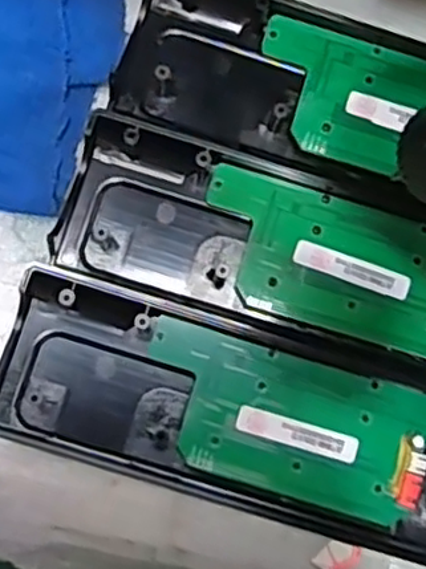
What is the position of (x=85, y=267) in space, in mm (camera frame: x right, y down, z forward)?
(-52, -7, 320)

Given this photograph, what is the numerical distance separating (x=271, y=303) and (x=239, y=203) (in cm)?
4.4

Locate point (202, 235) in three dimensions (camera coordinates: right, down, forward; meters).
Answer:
(-0.004, -0.021, 0.328)

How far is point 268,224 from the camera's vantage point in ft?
1.054

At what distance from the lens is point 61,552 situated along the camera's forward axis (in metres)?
0.314

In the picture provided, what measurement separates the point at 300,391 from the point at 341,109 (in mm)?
120

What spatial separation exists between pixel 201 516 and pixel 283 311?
3.53 inches

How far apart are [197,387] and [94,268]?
0.065 m

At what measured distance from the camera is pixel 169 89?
0.333m

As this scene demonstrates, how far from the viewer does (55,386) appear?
1.028 feet

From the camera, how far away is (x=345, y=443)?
309mm

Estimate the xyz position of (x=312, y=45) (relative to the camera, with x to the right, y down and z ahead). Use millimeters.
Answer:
(43, -102, 331)

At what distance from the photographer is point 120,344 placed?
1.034 feet

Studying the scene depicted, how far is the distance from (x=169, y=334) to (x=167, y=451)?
1.84 inches

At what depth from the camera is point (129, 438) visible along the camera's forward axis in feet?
1.027

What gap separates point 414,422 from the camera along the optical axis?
312 mm

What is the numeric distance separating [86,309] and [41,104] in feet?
0.290

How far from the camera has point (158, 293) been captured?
321mm
